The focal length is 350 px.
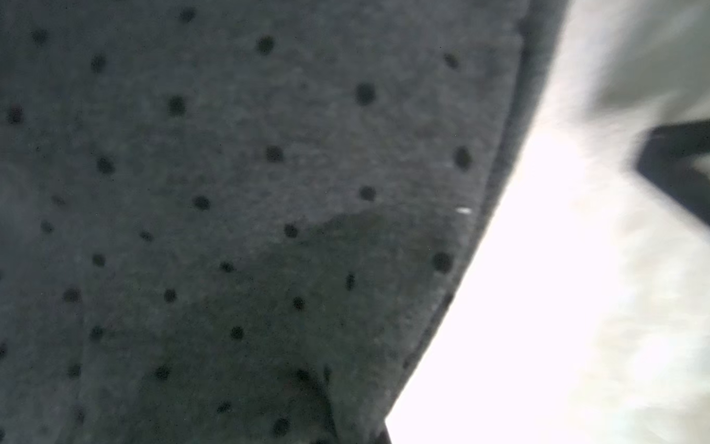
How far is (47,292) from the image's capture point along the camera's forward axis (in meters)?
0.116

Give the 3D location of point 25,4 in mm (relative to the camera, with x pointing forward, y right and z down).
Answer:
(97, -93, -57)

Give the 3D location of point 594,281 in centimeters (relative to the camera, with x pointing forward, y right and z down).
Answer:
(16.8, 11.3, 2.7)

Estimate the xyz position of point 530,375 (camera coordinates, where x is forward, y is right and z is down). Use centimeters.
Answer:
(18.0, 8.9, 7.3)

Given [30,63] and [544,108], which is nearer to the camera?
[30,63]

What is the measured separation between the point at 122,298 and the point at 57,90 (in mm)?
64

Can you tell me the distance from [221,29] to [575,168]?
0.462 ft

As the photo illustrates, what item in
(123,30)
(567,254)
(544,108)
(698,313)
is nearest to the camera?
(123,30)

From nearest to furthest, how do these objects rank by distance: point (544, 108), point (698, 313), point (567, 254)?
point (544, 108) < point (567, 254) < point (698, 313)

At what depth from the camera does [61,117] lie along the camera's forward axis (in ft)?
0.345

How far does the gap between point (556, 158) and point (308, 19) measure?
108mm

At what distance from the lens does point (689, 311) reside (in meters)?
0.186

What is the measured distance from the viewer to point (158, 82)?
10.4 centimetres

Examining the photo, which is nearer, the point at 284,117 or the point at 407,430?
the point at 284,117

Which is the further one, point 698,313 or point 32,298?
point 698,313

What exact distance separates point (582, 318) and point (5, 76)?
0.793ft

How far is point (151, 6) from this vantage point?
3.93 inches

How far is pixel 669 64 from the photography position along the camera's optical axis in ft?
0.461

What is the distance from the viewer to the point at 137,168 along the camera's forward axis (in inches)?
4.31

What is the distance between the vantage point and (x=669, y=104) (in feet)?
0.479

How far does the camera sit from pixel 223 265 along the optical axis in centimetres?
11.7

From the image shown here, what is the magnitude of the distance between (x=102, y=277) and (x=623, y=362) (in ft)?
0.803
